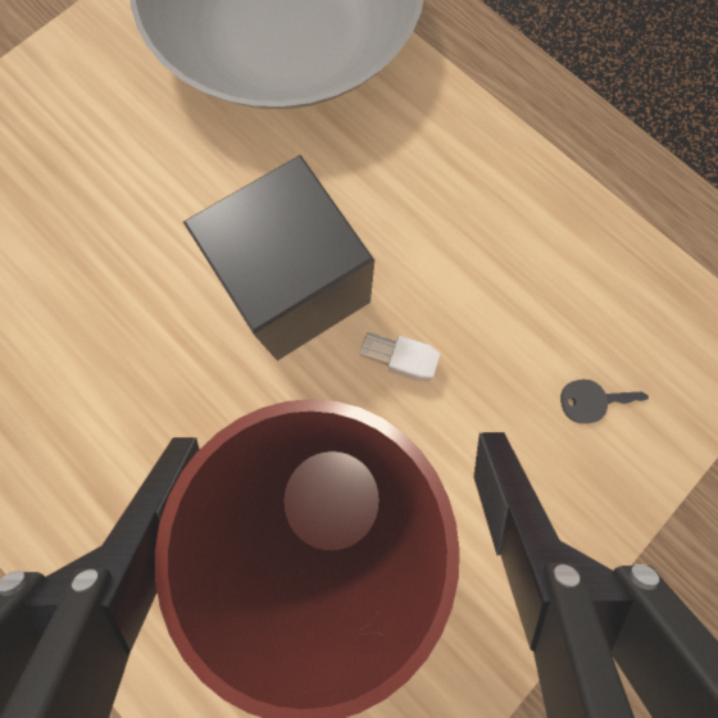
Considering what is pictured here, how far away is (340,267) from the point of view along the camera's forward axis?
0.584ft

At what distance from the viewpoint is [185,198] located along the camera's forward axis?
0.805ft

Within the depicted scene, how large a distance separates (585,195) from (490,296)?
3.19 inches

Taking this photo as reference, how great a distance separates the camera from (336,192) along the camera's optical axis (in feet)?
0.810

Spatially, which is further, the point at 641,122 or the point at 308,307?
the point at 641,122

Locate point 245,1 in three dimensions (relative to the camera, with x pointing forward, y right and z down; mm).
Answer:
(266, -67, -212)

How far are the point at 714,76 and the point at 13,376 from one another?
5.935 ft

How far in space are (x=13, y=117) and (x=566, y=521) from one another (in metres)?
0.367

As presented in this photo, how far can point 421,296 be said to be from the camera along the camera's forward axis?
235mm

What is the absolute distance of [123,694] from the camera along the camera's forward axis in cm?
19.8

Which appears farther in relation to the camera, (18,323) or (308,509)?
(18,323)

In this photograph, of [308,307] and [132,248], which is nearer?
[308,307]

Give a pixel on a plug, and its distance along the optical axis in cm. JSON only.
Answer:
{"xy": [401, 355], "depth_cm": 21.4}

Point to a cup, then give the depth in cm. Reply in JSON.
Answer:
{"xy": [307, 560], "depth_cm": 18.8}

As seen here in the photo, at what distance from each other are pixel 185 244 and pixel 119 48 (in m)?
0.133

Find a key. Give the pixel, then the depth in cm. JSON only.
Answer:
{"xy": [592, 400], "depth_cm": 22.2}

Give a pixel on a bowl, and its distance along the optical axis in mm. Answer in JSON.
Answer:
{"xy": [276, 45], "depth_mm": 260}

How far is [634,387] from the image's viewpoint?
22.7cm

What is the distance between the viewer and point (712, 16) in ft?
4.388

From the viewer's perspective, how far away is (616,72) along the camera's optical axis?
129.6cm

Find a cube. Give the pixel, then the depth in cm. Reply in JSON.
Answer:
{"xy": [285, 257], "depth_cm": 17.9}

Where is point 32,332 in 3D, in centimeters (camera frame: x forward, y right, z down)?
(23.0, -16.7, -1.3)
